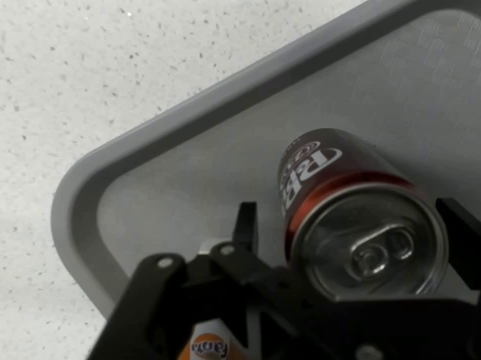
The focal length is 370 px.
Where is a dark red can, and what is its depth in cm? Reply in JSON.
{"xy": [367, 248], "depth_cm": 13.5}
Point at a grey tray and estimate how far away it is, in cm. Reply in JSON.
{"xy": [398, 76], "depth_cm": 20.9}
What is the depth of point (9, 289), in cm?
24.4
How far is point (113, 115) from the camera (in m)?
0.213
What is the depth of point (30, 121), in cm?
21.3
